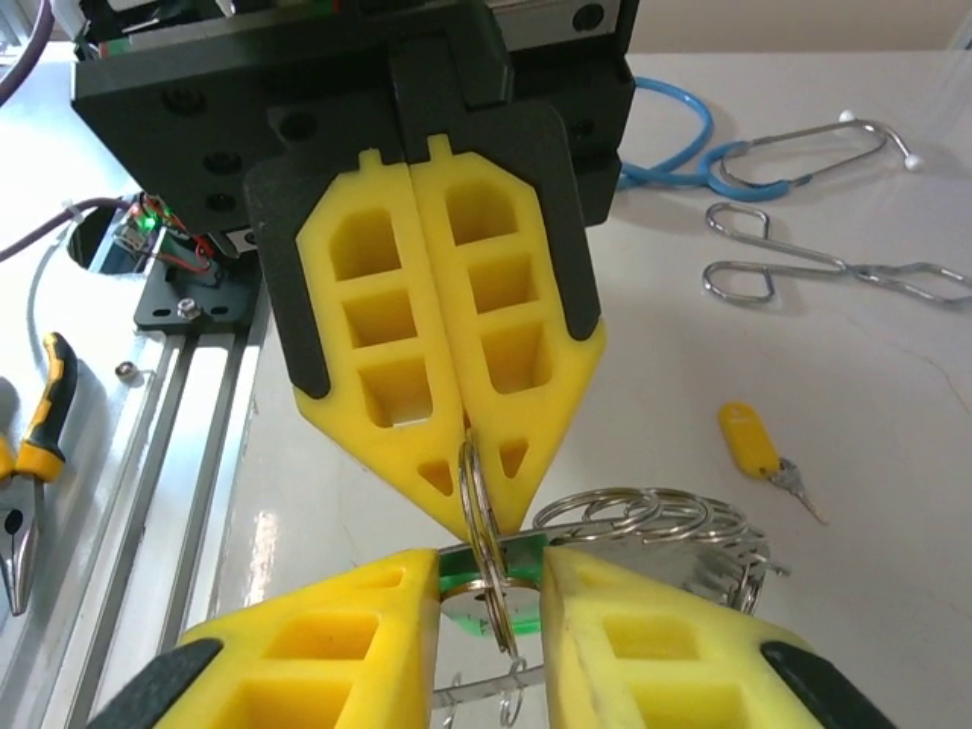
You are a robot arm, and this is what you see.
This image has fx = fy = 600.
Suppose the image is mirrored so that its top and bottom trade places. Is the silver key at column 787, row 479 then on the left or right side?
right
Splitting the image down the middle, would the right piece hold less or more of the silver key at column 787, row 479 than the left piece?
more
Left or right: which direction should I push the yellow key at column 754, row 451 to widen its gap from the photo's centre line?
right
